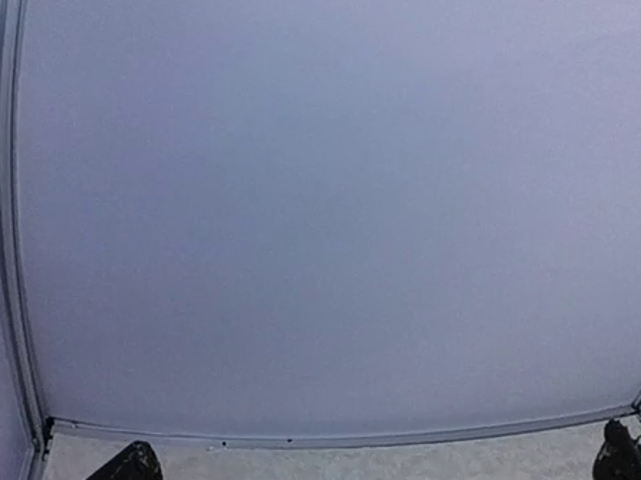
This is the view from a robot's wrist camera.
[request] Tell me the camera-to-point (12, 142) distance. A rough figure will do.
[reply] About 0.50 meters.
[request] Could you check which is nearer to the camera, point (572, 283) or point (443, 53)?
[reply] Point (443, 53).
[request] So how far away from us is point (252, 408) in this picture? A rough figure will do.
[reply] About 0.74 meters.
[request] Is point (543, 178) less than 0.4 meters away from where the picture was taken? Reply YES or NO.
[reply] NO.
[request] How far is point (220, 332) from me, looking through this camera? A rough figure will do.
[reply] About 0.66 meters.
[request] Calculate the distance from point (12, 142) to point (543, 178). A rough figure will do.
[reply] About 0.68 meters.
